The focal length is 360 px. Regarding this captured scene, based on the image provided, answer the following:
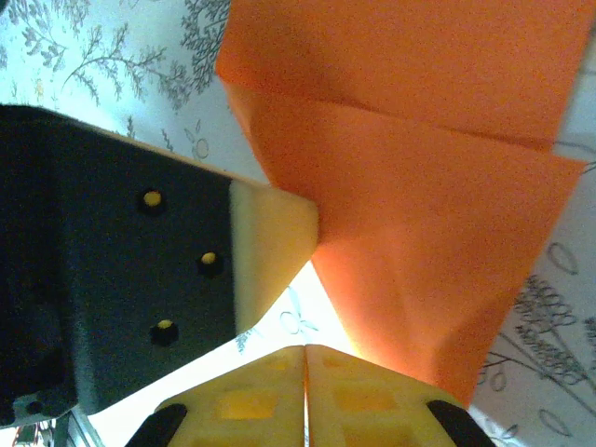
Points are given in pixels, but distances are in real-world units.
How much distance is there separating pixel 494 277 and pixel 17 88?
0.333 metres

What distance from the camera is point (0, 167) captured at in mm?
62

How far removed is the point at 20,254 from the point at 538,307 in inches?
4.11

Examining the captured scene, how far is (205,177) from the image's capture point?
72 millimetres

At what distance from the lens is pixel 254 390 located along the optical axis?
0.071 meters

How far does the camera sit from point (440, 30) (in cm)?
8.2

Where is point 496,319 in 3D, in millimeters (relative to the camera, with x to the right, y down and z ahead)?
(45, 22, 83)

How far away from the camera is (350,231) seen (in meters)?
0.103

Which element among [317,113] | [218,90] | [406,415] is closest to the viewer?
[406,415]

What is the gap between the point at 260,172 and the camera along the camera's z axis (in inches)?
4.87

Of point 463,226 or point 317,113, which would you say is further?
point 317,113

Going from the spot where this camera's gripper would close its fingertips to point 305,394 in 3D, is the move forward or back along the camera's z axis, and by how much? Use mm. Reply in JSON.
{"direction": "back", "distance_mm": 25}

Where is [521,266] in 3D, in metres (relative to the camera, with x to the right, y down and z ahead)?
(0.048, 0.009, 0.078)

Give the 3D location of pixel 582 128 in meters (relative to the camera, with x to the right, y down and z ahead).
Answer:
(0.054, -0.018, 0.069)

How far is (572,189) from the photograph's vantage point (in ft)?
0.234

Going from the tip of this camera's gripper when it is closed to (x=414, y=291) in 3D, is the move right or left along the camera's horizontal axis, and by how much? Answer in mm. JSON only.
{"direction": "right", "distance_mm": 28}

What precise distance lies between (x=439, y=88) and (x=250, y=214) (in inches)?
2.06

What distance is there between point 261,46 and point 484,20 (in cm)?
6.4

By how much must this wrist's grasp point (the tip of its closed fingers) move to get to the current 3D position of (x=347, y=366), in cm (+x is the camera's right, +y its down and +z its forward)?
(0.9, -0.5, -1.7)

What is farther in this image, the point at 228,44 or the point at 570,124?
the point at 228,44

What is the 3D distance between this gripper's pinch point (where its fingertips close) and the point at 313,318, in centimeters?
2.6

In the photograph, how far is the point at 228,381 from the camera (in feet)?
0.234

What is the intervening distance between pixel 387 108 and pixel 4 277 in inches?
3.54

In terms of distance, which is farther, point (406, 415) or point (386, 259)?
point (386, 259)

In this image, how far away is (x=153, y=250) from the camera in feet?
0.231

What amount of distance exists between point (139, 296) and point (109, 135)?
3.1cm

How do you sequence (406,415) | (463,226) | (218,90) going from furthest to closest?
(218,90) → (463,226) → (406,415)
